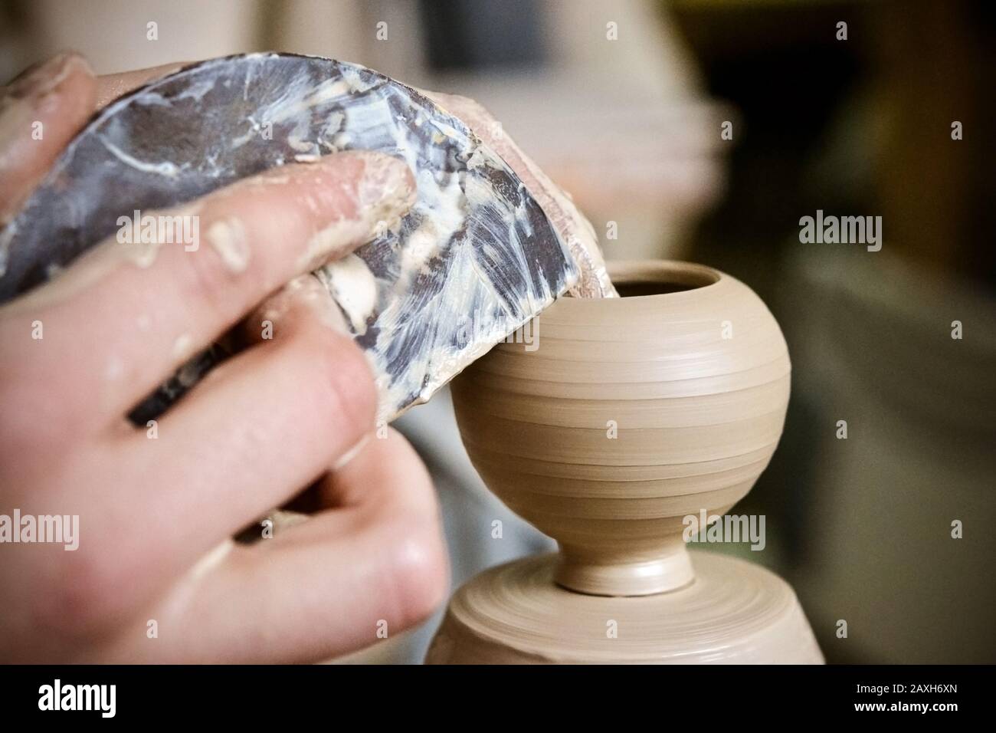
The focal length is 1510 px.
[request] Tell me the width of the clay vase in the real world. I need it in centimetres. Just the number.
[reply] 5.2
[request] please estimate depth for the clay vase
I need it in centimetres. Just the number.
[reply] 27.7
[request] real length of the clay vase in centimetres? Just the number.
[reply] 7.5
